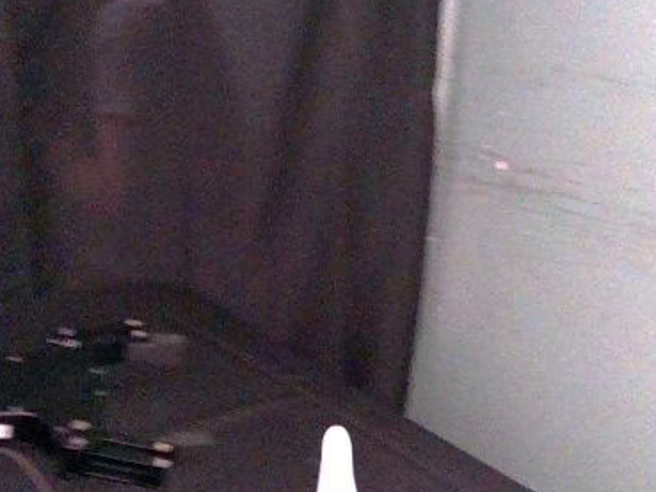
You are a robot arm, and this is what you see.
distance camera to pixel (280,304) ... 930 mm.
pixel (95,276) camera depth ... 836 mm.
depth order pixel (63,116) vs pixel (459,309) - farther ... Pixel (459,309).
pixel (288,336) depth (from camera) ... 947 mm.
